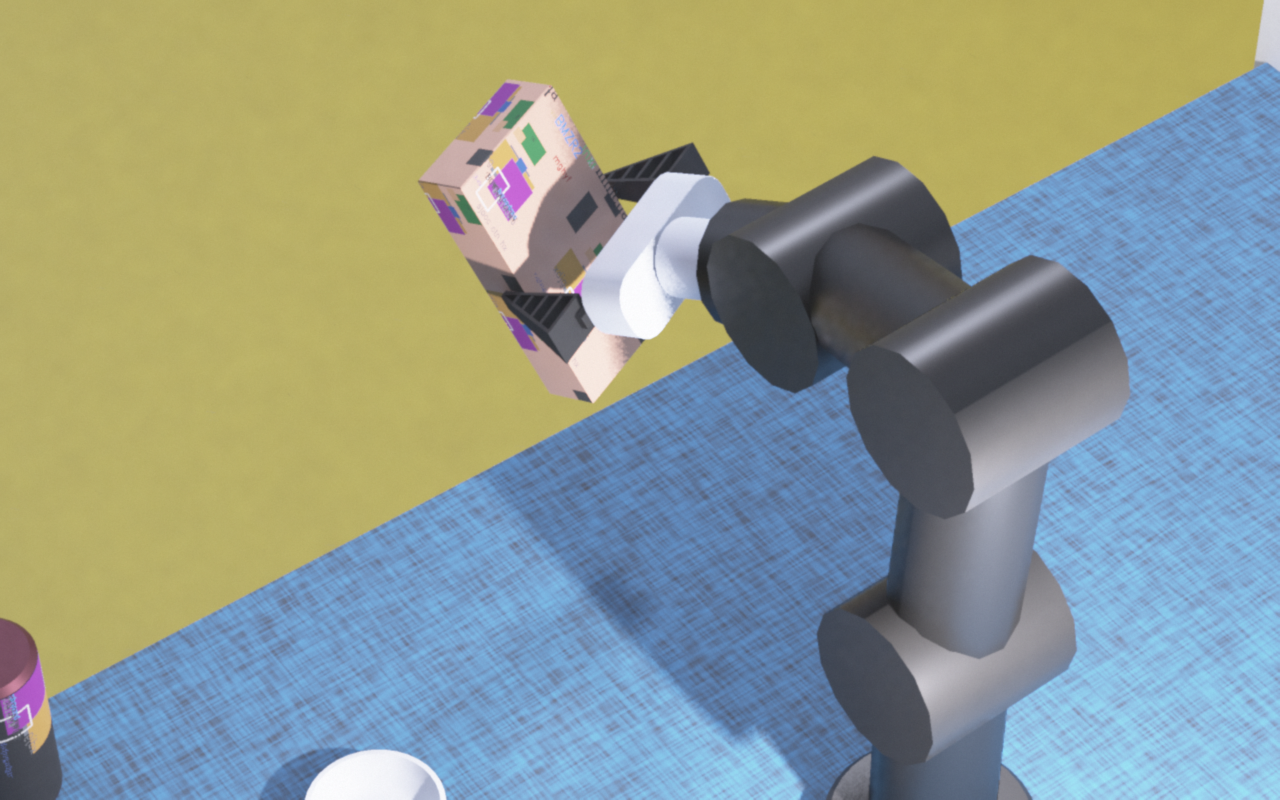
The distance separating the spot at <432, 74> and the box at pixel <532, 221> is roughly 1.60 m.
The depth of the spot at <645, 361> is 3.33 m.
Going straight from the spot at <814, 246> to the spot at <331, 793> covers 0.46 m.
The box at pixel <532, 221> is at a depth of 2.05 m.
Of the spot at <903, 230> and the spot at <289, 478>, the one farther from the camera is the spot at <289, 478>.
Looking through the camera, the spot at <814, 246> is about 1.89 m away.
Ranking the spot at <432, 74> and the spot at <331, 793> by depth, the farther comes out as the spot at <432, 74>.
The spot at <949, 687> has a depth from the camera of 1.86 m.
